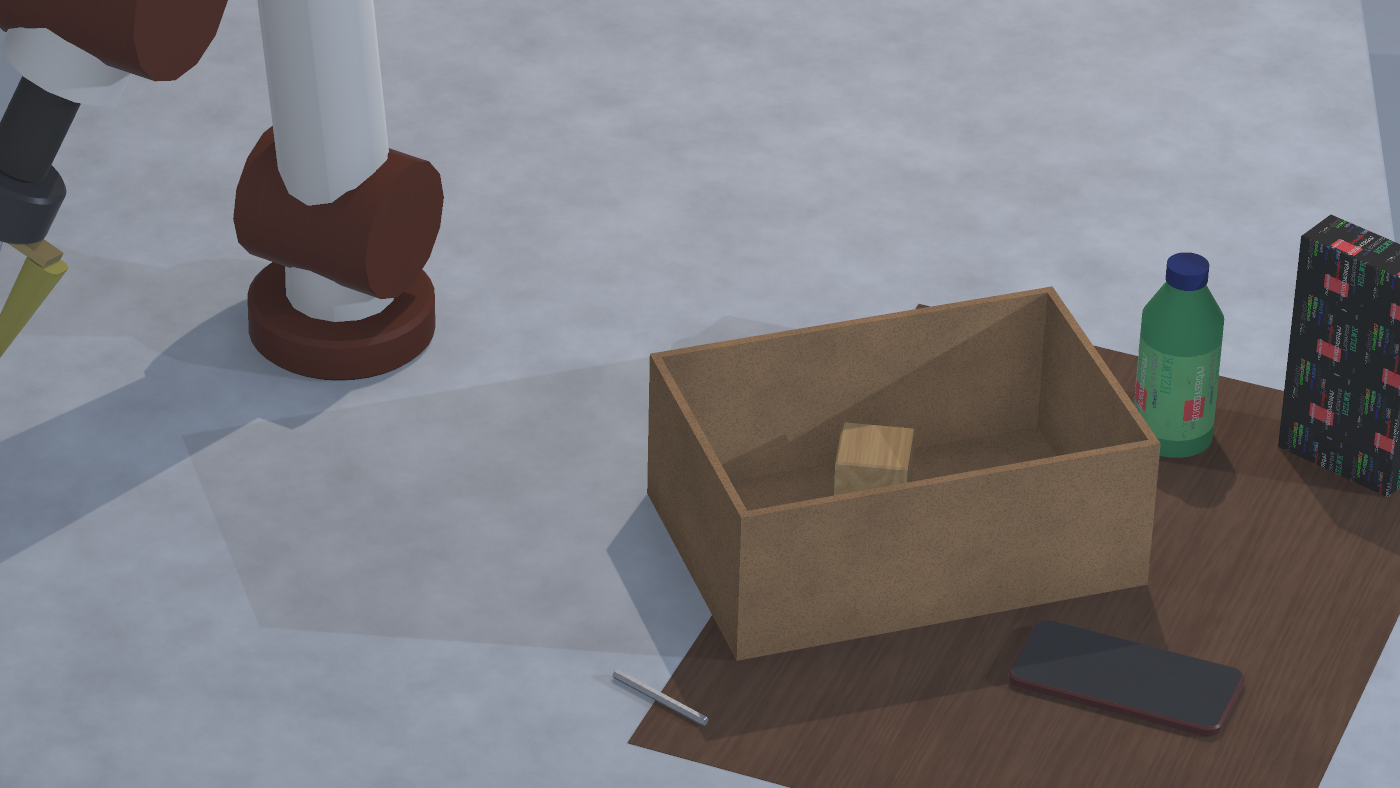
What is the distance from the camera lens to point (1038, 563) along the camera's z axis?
3330mm

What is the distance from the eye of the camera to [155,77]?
297.2cm

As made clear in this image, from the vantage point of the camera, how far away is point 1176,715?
324.1 centimetres

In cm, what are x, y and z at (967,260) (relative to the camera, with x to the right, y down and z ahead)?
(20.3, -10.1, 370.3)

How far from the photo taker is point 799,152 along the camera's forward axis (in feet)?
12.547

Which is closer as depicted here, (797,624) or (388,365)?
(797,624)

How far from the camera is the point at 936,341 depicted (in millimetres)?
3445

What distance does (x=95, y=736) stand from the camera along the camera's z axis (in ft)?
10.540

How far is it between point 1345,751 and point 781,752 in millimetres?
374

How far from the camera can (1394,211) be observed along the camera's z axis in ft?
18.016

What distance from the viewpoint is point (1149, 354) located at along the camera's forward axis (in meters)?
3.460

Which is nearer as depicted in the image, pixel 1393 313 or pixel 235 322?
pixel 1393 313

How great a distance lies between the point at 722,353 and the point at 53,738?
54.1 cm

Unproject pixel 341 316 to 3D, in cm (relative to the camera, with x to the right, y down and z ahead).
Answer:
(-26.1, -5.7, 355.3)

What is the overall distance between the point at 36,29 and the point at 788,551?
0.631m

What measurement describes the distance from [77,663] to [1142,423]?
74.0 cm
